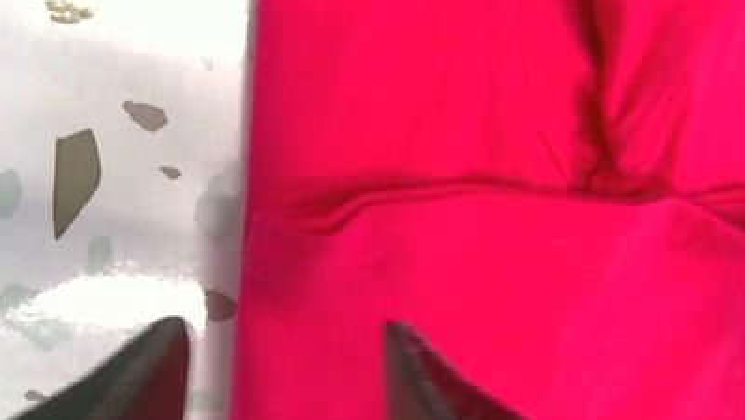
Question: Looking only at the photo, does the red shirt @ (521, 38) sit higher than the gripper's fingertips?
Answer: Yes.

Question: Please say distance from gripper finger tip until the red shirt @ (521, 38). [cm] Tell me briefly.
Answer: Around 11.9 centimetres to the red shirt.

